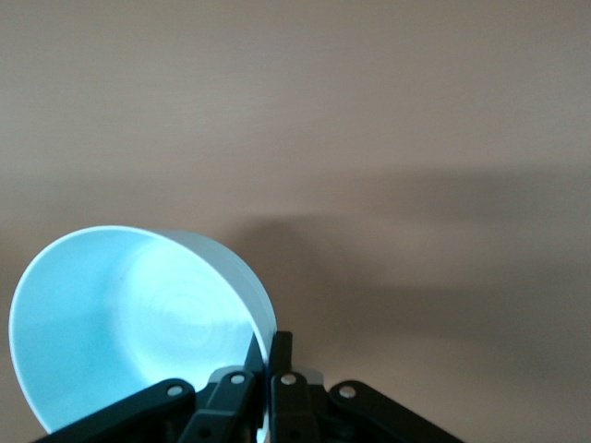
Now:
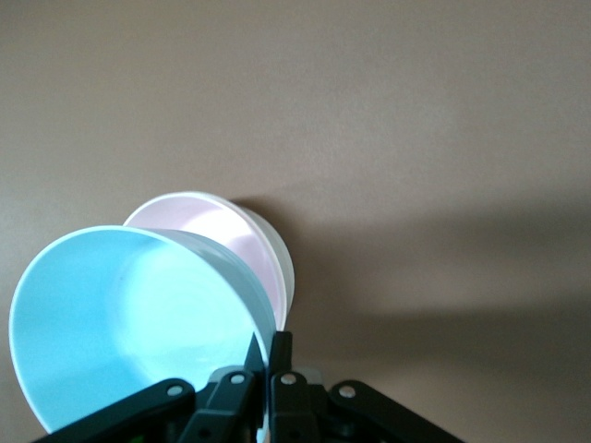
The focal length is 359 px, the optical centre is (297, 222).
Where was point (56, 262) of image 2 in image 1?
moved
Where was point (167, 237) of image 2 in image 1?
moved
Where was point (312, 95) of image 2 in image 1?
out of view
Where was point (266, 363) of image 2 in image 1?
on the gripper
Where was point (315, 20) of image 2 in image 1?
out of view
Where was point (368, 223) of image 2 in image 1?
out of view
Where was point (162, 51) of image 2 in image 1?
out of view
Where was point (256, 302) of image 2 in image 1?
moved
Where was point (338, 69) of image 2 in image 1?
out of view
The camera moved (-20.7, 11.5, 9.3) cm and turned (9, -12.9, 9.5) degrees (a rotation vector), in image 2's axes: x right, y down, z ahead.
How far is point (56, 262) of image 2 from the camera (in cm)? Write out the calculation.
Same point in image 1: it moved, so can't triangulate
Depth by eye ≈ 14.8 cm
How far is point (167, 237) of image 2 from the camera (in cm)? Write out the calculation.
Same point in image 1: it moved, so can't triangulate
Depth by eye ≈ 13.3 cm
